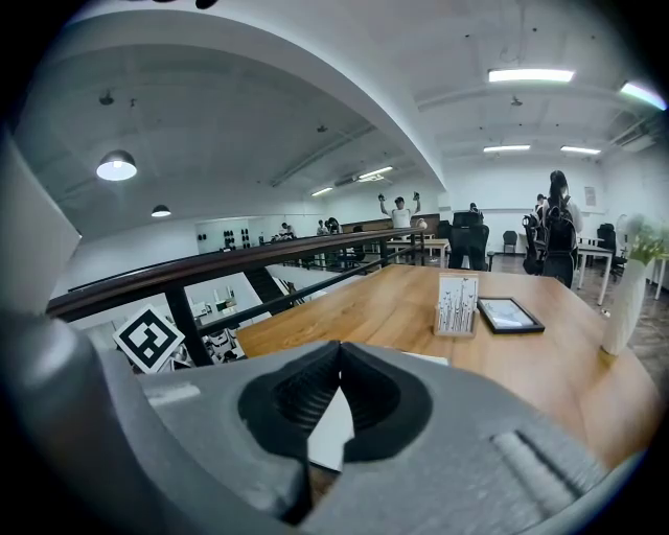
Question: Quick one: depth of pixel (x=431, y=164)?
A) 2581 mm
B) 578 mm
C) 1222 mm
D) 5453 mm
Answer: A

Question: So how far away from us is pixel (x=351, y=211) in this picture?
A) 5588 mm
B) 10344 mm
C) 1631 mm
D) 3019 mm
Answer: A

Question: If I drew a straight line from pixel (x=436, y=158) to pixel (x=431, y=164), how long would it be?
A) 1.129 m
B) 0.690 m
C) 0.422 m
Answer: A

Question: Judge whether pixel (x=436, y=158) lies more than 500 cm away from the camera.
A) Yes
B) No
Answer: B

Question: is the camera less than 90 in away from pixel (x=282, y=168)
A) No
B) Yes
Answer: A

